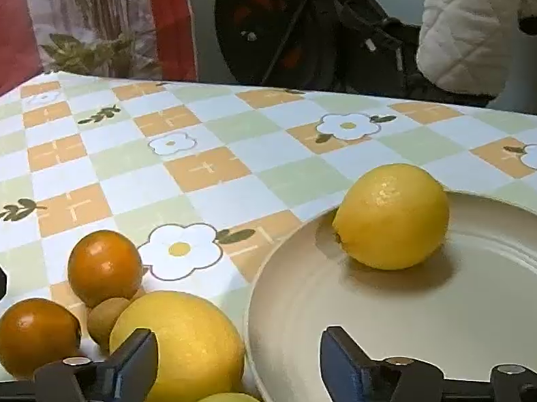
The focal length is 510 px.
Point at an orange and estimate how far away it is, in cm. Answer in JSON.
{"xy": [37, 331], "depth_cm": 22.1}
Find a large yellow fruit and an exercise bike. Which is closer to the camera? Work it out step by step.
Large yellow fruit: at (392, 218), depth ≈ 24.6 cm
Exercise bike: at (298, 21), depth ≈ 120.9 cm
Compare the depths: 24.6 < 120.9
Answer: large yellow fruit
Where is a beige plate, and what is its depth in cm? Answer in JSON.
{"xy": [510, 291], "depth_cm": 24.7}
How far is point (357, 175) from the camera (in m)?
0.368
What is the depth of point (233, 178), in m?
0.382
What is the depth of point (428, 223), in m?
0.246
